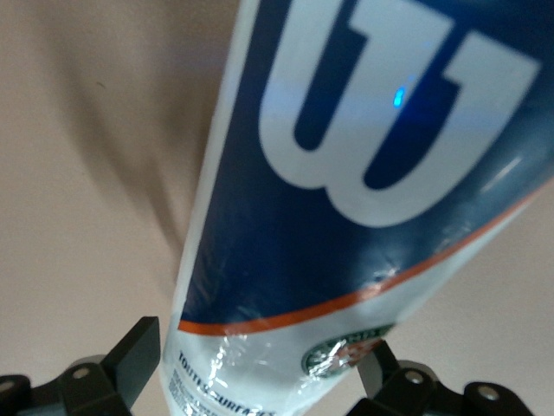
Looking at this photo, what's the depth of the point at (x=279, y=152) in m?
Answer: 0.111 meters.
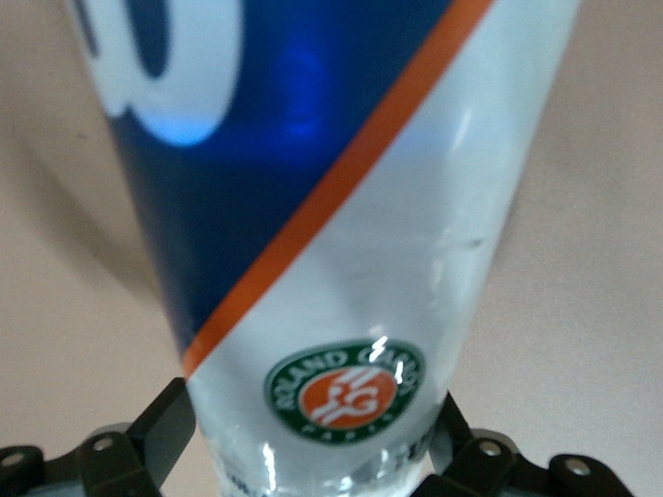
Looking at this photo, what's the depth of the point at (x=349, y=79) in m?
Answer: 0.092 meters.
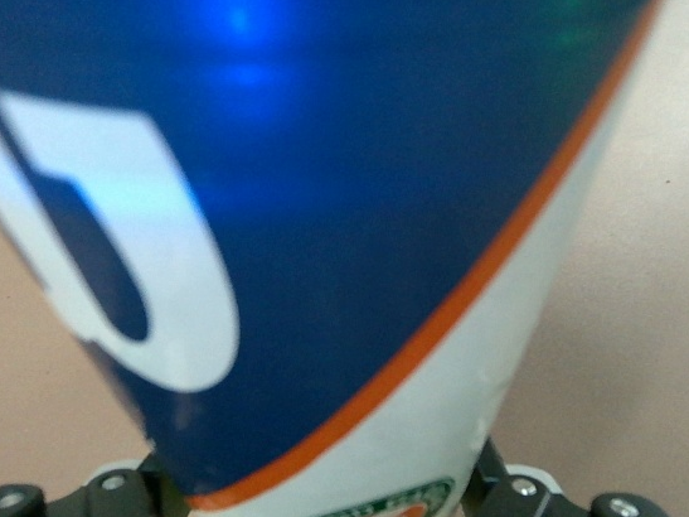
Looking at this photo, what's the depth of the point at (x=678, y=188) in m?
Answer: 0.337 meters.
